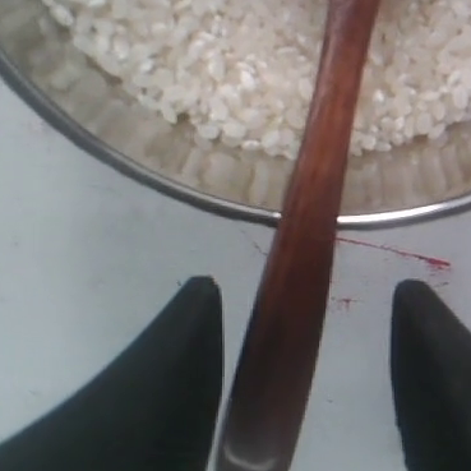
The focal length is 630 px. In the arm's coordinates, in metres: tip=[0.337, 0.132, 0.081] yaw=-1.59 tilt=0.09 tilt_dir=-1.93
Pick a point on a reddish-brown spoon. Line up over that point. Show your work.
Reddish-brown spoon: at (278, 355)
Going straight down, the gripper lands at: (305, 352)
Offset right in the image ≈ -0.006 m
Offset up in the image ≈ 0.006 m
Image right, in the arm's axes = (cos(yaw), sin(yaw)) = (cos(-1.59), sin(-1.59)) = (-0.019, -1.000)
Image up, in the arm's axes = (-sin(yaw), cos(yaw)) = (1.000, -0.019)
Move = offset right × image right + offset up × image up = -0.006 × (-0.019, -1.000) + 0.006 × (1.000, -0.019) = (0.006, 0.006) m
Goal = tip + move = (0.337, 0.132) + (0.006, 0.006) = (0.343, 0.138) m
Distance to move = √(0.006² + 0.006²) = 0.008 m
Lined up to begin with (within 0.02 m)? 0.008 < 0.02, so yes
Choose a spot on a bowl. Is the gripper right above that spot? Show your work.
Bowl: at (146, 141)
Going straight down, the gripper lands at: (305, 352)
Offset right in the image ≈ -0.031 m
Offset up in the image ≈ 0.034 m
Image right, in the arm's axes = (cos(yaw), sin(yaw)) = (cos(-1.59), sin(-1.59)) = (-0.019, -1.000)
Image up, in the arm's axes = (-sin(yaw), cos(yaw)) = (1.000, -0.019)
Move = offset right × image right + offset up × image up = -0.031 × (-0.019, -1.000) + 0.034 × (1.000, -0.019) = (0.035, 0.030) m
Goal = tip + move = (0.337, 0.132) + (0.035, 0.030) = (0.372, 0.162) m
Distance to move = √(0.035² + 0.030²) = 0.046 m
Lined up (within 0.02 m)? 0.046 ≥ 0.02, so no
